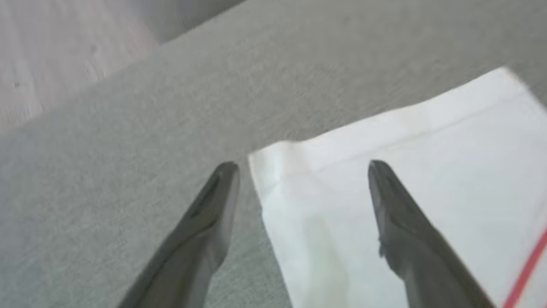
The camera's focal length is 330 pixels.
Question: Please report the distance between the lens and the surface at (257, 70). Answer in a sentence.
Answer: The surface at (257, 70) sits about 184 millimeters away.

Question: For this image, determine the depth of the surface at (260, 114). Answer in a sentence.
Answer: The depth is 171 millimeters.

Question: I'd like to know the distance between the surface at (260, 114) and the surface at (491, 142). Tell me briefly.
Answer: Somewhere around 111 millimeters.

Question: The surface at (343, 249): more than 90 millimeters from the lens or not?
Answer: yes

